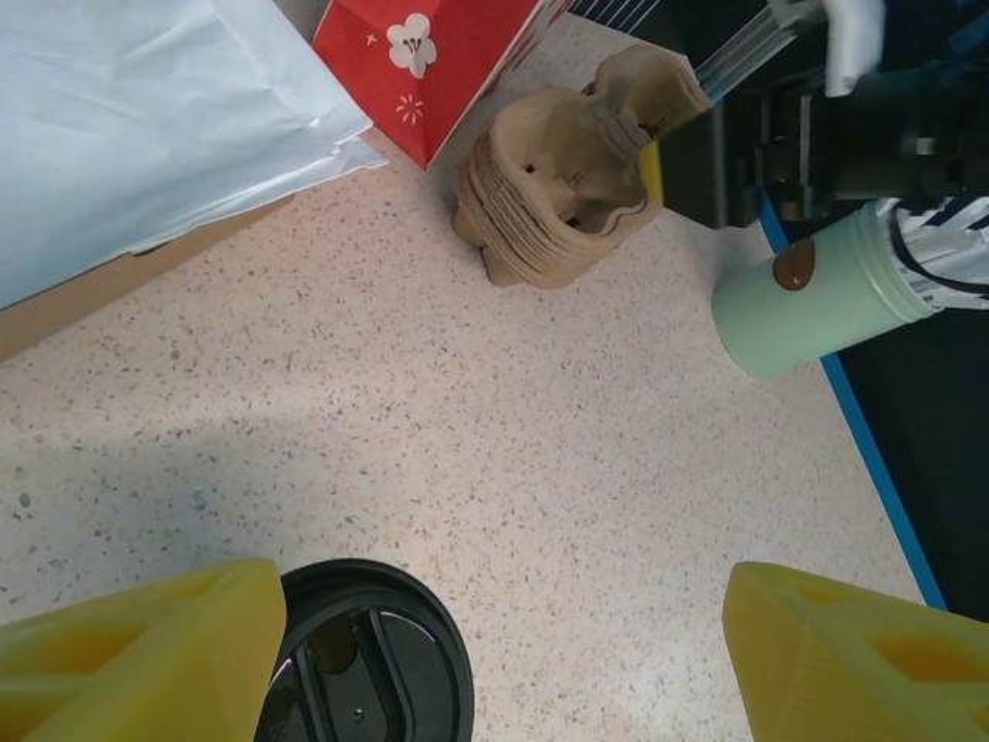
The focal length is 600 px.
Operator: Report the depth value at the takeout coffee seen at 363,657. I need it in inches. Tell me briefly.
Robot: Close to 7.0 inches.
Operator: Would you say the takeout coffee seen at 363,657 is left or right of the gripper? Tell me briefly.
Robot: Confirmed: left.
